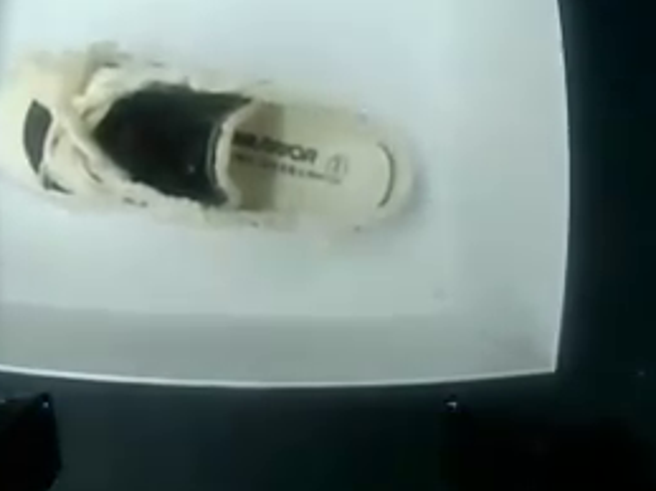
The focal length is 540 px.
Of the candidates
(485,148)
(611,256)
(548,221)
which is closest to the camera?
(548,221)

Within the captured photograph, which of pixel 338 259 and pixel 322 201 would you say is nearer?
pixel 322 201

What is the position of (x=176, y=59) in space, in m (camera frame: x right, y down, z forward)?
(-0.098, -0.123, 0.326)

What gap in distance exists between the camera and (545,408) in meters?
0.38

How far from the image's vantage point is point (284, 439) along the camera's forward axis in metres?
0.35

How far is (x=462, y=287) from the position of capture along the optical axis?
1.128ft

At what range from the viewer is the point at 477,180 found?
0.32 meters

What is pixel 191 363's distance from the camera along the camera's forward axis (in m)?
0.23

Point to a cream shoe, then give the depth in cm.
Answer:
(193,148), 25.6 cm

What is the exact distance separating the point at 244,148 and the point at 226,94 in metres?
0.05

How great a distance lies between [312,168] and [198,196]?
0.08 m

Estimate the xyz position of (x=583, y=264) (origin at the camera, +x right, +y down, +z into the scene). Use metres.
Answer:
(0.198, 0.016, 0.380)

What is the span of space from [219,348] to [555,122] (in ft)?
0.63

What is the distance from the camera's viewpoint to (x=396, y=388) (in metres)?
0.36

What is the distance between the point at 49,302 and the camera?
32.3 cm

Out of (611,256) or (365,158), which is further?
(611,256)

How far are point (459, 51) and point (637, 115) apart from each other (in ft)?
0.58

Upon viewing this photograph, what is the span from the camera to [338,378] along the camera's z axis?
218 mm
